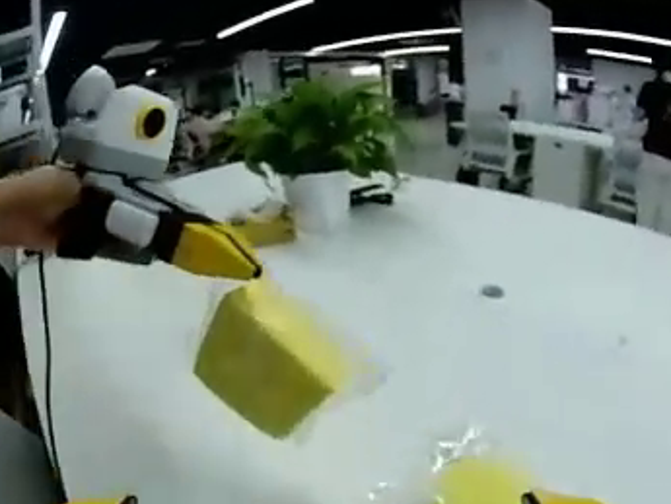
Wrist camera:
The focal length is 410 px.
camera-to-potted plant seen at column 321, row 133 distance ... 0.796 metres
the white table seen at column 636, row 386 depth ... 0.354 metres
the yellow square silicone block seen at column 267, row 360 depth estimate ... 0.233 metres
point column 590, row 172 camera distance ... 2.761 metres
point column 275, row 240 to point column 584, row 436 dist ... 0.670 metres
point column 481, row 90 observed depth ... 4.945 metres
point column 275, row 240 depth value ... 0.840 metres
